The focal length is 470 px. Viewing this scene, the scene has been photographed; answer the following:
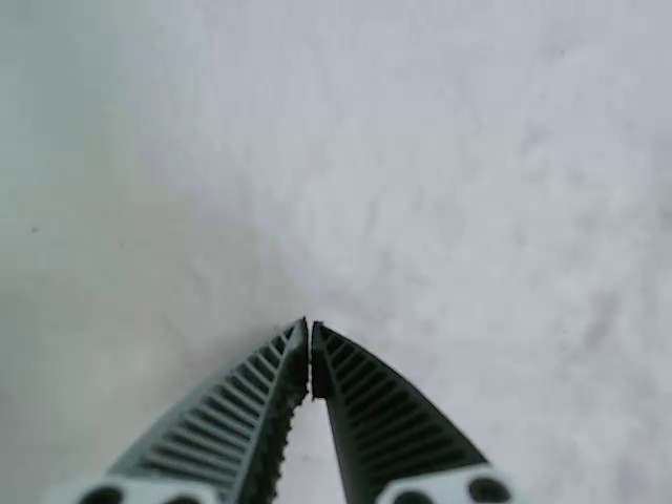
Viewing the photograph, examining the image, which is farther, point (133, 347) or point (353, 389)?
point (133, 347)

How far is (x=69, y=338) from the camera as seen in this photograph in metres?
0.131

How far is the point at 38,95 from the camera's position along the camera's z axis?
124 mm

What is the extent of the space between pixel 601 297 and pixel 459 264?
0.037 m

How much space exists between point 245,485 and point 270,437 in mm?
12

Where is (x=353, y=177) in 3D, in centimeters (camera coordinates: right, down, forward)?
(0.5, -2.0, 12.2)

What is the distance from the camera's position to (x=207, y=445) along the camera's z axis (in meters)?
0.087

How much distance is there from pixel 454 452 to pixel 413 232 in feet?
0.182

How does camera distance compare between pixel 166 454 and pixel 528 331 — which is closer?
pixel 166 454

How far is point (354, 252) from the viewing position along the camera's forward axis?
124 millimetres

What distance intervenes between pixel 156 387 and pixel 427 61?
4.42 inches

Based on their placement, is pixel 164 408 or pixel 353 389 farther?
pixel 164 408

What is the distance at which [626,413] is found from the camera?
0.126 m

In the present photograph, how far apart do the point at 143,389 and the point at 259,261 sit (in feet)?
0.159

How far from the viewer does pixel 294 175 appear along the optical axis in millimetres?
123

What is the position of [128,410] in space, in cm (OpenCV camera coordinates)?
(-5.8, 4.4, 13.3)

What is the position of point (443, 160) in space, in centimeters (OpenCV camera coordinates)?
(2.7, -2.4, 12.1)

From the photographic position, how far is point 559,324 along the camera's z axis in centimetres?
12.4

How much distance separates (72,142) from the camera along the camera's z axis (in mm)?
125

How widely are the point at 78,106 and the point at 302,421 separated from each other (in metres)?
0.102

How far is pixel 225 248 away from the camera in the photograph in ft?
0.413
